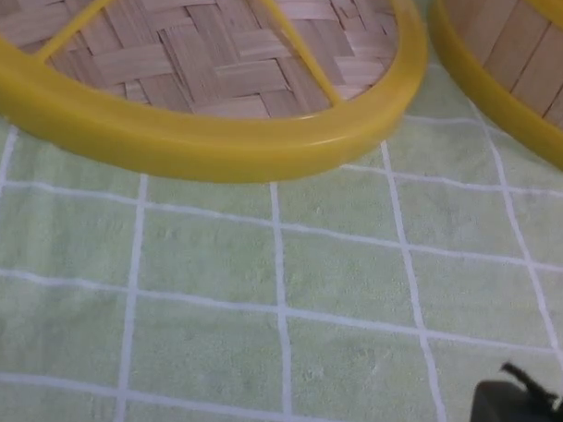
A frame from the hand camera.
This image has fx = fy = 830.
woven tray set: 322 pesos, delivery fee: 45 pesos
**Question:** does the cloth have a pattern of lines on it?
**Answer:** yes, it has pale lines crossing in a grid.

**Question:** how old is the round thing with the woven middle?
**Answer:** i can't tell its age from the photo.

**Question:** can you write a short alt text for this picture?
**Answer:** two round woven items with yellow rims resting on a green checked cloth.

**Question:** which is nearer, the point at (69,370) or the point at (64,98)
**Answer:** The point at (69,370).

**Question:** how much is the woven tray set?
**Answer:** 322 pesos

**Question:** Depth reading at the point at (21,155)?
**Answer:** 11.1 inches.

